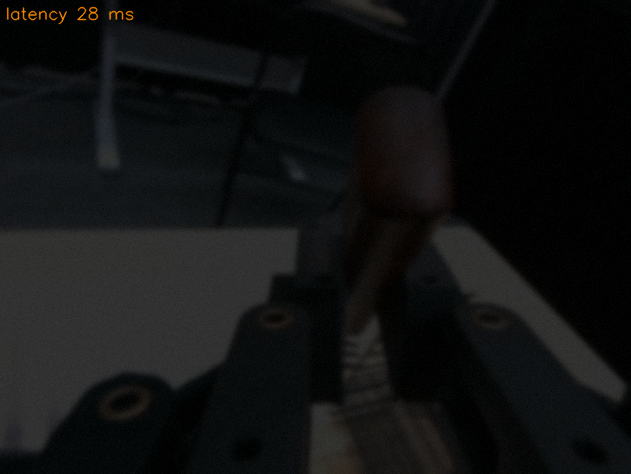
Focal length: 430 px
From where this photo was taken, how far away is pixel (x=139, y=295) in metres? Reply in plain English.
From where the picture was taken, pixel (x=139, y=295) is about 0.38 meters away.

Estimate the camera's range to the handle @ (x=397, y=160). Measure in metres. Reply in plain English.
The distance between the lens and the handle @ (x=397, y=160) is 0.06 meters.

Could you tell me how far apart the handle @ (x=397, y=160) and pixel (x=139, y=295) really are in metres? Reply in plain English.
The distance from the handle @ (x=397, y=160) to pixel (x=139, y=295) is 0.37 meters.

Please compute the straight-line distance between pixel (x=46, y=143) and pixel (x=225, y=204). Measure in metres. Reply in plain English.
Pixel (x=225, y=204) lies at a distance from pixel (x=46, y=143) of about 0.75 meters.

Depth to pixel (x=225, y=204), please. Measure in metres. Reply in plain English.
Pixel (x=225, y=204) has a depth from the camera of 1.25 meters.

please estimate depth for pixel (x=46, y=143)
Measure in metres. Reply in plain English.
Pixel (x=46, y=143) appears at a camera distance of 1.48 meters.

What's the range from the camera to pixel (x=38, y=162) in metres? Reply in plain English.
The range from the camera to pixel (x=38, y=162) is 1.39 meters.

